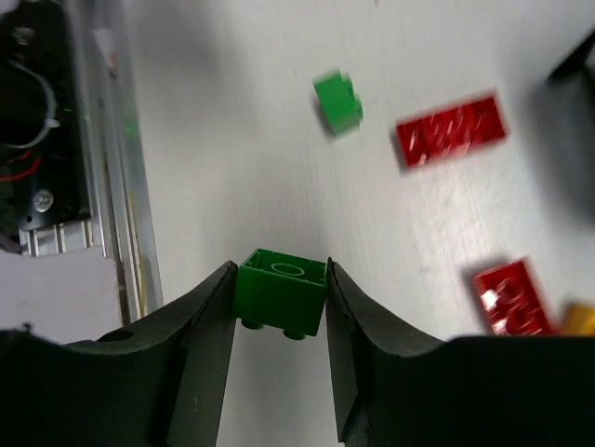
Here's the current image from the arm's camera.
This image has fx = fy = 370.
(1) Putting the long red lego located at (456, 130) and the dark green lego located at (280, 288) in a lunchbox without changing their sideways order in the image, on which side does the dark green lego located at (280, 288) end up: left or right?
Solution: left
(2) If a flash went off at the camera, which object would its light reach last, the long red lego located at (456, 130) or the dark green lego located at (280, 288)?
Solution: the long red lego
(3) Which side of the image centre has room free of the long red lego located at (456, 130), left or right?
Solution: left
